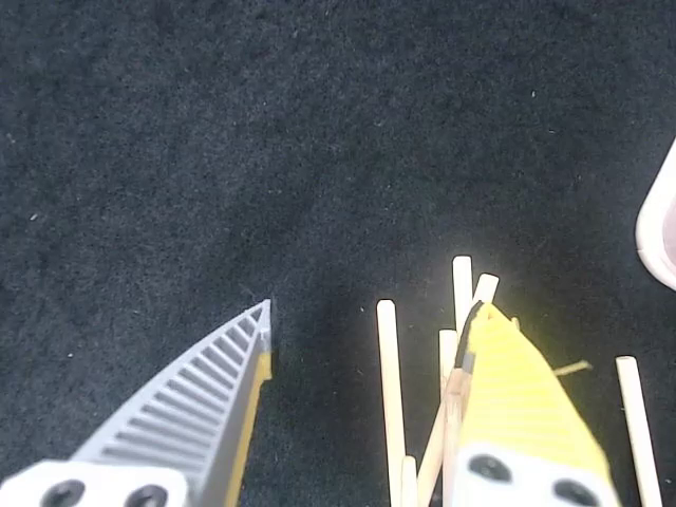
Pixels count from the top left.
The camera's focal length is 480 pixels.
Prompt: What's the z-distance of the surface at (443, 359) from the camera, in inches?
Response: 7

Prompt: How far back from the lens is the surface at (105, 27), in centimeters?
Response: 18

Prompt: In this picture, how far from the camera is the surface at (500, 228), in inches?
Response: 7

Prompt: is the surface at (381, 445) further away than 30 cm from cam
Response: No.

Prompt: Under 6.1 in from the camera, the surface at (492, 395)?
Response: Yes.

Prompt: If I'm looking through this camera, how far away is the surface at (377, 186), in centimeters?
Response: 18

